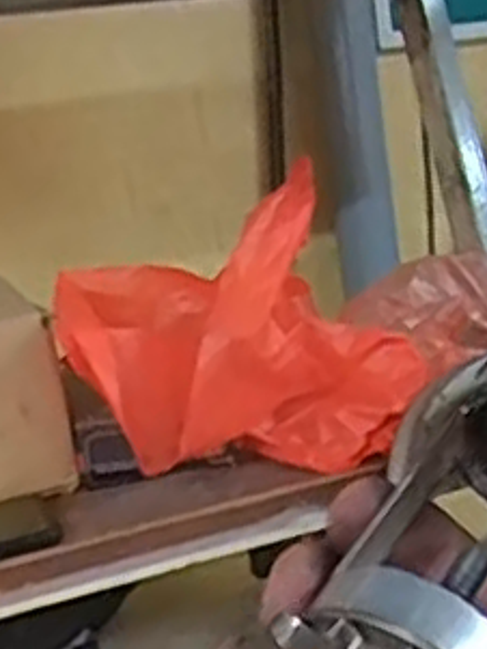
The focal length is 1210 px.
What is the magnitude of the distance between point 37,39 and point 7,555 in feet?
2.384

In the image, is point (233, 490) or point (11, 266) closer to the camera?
point (233, 490)

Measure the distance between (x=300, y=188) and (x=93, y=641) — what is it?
546mm

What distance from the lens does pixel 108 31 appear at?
132.7 cm

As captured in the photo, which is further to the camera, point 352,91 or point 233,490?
point 352,91

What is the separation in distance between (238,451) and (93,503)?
105 mm

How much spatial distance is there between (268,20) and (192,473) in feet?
2.296

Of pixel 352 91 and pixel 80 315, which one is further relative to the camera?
pixel 352 91

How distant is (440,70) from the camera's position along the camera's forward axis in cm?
103.7

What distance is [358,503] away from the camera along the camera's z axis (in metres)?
0.256

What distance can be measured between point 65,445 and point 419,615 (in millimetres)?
619

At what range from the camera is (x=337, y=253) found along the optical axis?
1.456 meters

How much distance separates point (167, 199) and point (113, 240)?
7.7 centimetres

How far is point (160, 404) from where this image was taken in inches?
31.16

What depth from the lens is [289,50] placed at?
137.2 centimetres

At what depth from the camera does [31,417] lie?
2.642 feet

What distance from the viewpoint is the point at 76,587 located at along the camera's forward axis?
29.67 inches

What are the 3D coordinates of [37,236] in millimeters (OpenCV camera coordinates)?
(-226, -97, 1352)

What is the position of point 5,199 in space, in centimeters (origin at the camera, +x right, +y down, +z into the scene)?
(-25.8, -13.6, 133.3)

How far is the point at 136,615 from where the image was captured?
115.8cm

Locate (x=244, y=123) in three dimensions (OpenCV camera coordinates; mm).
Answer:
(2, -230, 1393)
